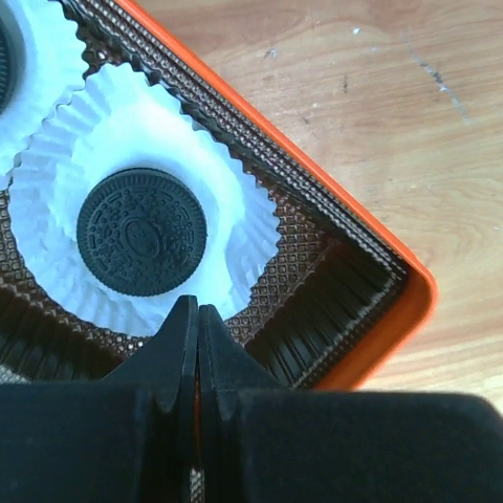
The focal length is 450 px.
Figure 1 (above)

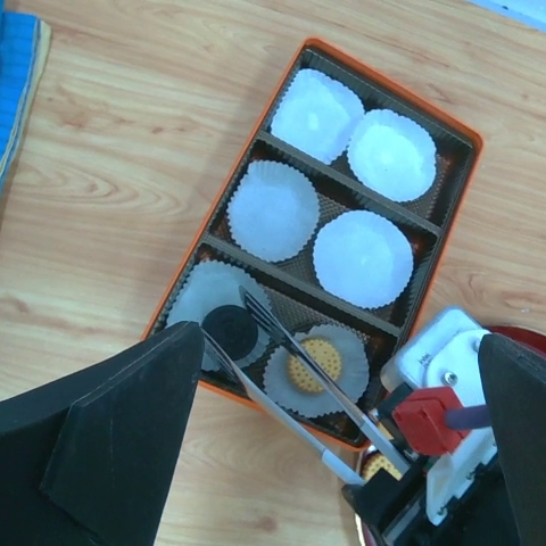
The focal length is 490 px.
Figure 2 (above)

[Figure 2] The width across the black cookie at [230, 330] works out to 4.7 cm.
